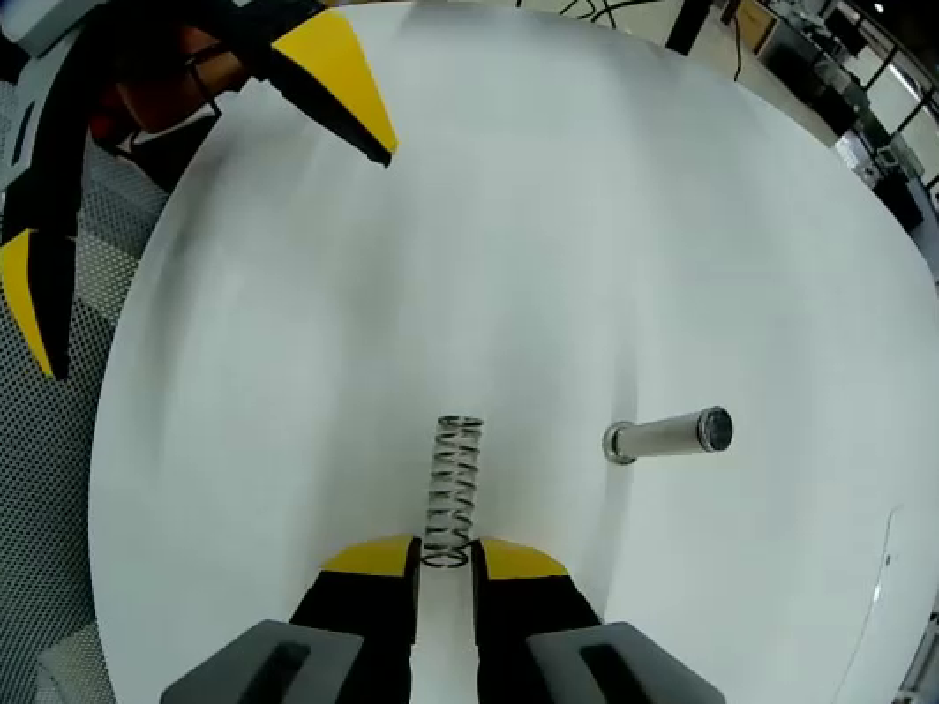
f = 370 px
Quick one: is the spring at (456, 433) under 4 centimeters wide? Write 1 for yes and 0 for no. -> 1
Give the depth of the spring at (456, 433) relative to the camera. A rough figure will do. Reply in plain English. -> Looking through the camera, the spring at (456, 433) is about 13 centimeters away.
